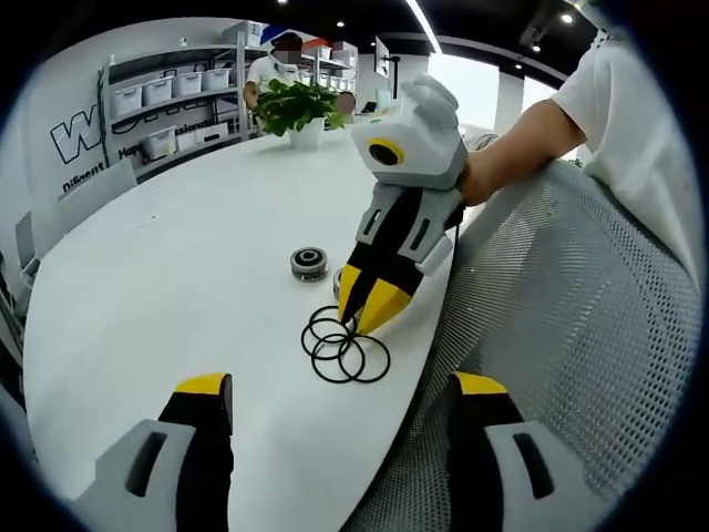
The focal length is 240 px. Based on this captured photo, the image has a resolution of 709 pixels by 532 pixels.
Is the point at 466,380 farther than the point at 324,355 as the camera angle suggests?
No

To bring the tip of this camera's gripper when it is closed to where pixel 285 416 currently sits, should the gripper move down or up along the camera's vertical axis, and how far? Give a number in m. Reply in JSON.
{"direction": "down", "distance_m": 0.050}

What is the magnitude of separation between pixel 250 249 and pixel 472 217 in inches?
13.32

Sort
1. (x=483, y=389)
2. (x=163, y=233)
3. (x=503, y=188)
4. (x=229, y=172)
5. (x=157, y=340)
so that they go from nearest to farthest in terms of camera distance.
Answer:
1. (x=483, y=389)
2. (x=157, y=340)
3. (x=503, y=188)
4. (x=163, y=233)
5. (x=229, y=172)

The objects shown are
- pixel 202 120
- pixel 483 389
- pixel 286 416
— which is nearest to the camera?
pixel 483 389

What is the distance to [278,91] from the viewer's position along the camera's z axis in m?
0.68

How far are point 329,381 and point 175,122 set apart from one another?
2.97 metres

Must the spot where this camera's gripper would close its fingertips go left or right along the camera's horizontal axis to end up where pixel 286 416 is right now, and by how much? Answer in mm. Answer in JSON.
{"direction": "left", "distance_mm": 50}

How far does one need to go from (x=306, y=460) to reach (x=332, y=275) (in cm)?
19.2

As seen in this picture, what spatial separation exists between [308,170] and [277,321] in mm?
491

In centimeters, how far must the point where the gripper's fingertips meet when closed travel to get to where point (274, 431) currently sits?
8.4

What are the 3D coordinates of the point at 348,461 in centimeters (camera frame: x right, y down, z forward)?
(0.0, 13.1, 12.1)

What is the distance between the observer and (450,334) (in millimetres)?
218

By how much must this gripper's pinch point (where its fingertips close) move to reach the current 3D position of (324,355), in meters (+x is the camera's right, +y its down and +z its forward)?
(-0.025, 0.013, 0.073)

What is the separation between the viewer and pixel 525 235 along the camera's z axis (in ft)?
0.66

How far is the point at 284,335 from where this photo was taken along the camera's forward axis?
202mm

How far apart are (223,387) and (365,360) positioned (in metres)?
0.12

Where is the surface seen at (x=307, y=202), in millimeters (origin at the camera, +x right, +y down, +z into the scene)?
(-77, -125, 416)

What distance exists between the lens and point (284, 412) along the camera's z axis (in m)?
0.15

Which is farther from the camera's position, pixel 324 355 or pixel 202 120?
pixel 202 120

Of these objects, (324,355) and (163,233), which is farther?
(163,233)

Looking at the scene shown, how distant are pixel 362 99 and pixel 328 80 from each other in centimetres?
175.3

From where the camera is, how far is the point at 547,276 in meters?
0.15

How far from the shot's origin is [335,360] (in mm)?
185

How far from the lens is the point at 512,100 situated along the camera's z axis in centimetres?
322.9

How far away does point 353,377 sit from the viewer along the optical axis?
17.3cm

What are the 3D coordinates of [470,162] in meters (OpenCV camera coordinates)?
(0.114, -0.101, 0.182)
